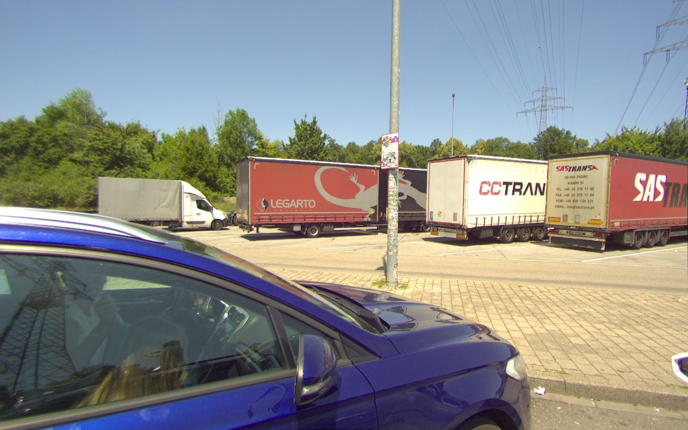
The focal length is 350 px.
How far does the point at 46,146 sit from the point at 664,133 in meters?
65.9

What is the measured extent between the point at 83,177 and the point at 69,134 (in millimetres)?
20907

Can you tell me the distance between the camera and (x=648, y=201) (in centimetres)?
1620

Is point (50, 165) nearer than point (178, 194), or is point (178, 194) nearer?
point (178, 194)

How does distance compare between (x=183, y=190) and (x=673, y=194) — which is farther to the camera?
(x=183, y=190)

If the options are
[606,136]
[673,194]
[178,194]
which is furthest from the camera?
[606,136]

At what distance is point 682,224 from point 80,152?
160 ft

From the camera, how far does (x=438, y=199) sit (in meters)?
17.2

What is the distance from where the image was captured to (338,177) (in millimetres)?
19841

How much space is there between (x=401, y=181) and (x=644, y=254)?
1222 cm

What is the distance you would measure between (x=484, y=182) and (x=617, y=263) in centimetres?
645

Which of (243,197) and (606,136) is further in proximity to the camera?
(606,136)

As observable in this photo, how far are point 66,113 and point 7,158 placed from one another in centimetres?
714

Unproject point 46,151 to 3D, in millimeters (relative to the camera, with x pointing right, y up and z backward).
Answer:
(-32822, 6914, -38613)

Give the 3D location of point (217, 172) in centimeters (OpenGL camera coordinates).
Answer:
(-1399, 467, -3815)

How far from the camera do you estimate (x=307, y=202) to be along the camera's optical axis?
18.9 metres

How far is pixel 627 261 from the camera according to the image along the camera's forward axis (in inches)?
472

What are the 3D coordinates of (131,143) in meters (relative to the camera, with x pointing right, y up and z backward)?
(-23.93, 7.94, -39.29)

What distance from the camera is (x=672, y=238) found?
19.1 metres

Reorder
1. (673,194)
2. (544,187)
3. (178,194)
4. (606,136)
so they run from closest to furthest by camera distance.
(544,187)
(673,194)
(178,194)
(606,136)

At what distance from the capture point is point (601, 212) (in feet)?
46.2

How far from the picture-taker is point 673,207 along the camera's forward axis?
17.7 metres

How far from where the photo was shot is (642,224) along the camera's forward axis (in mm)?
16114
